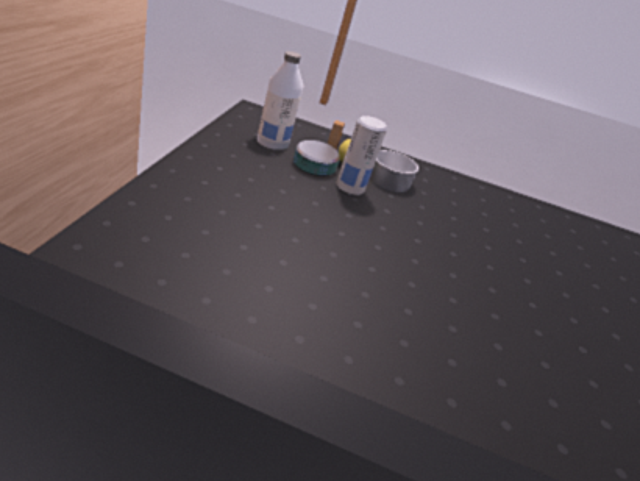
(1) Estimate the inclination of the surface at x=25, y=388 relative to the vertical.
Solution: Approximately 0 deg
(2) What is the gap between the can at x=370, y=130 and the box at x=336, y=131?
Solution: Approximately 0.081 m
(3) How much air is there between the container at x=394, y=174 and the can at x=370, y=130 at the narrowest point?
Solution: Approximately 0.038 m
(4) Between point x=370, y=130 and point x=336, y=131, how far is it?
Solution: Approximately 0.153 m
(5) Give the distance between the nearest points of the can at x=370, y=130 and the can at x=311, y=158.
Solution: Approximately 0.020 m
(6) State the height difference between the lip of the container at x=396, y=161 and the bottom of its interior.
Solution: Approximately 0.040 m
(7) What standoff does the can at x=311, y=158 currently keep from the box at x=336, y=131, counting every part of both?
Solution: Approximately 0.012 m
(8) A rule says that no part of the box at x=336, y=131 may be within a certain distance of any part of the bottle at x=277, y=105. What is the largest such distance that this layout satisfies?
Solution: Approximately 0.074 m
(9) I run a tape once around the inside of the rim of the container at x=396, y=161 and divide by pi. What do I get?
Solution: Approximately 0.083 m
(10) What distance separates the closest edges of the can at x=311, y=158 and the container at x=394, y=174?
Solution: Approximately 0.066 m
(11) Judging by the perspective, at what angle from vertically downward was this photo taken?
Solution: Approximately 55 deg
